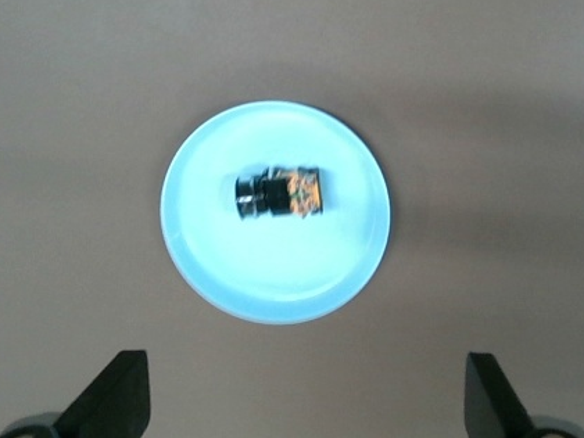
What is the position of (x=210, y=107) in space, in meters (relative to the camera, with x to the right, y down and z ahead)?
(-0.066, -0.091, 0.440)

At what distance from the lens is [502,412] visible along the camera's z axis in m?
0.12

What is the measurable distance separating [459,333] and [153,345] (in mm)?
275

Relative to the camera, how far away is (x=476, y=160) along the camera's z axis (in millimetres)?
425

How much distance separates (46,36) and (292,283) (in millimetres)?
284

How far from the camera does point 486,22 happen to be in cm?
39.4

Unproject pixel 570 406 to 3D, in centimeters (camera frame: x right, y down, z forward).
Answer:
(25.3, 17.1, 47.8)

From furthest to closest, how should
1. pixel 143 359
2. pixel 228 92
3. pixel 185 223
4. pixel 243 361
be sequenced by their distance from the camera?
pixel 243 361, pixel 185 223, pixel 228 92, pixel 143 359

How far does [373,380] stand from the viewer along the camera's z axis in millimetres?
493

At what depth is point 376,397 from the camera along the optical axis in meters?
0.50

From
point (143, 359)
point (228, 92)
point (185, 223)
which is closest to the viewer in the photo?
point (143, 359)

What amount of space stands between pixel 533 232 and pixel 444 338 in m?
0.12

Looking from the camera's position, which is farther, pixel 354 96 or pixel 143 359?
pixel 354 96

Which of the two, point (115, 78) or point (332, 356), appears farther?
point (332, 356)

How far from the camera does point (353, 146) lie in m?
0.42

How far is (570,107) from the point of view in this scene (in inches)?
15.89

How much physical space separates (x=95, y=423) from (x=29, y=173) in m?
0.40

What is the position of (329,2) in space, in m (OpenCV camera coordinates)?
(0.029, -0.168, 0.404)

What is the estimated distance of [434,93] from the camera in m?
0.41

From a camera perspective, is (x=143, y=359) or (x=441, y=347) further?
(x=441, y=347)

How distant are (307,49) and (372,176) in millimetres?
114

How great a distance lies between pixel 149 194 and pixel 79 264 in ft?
0.30

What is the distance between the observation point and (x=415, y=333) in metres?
0.47
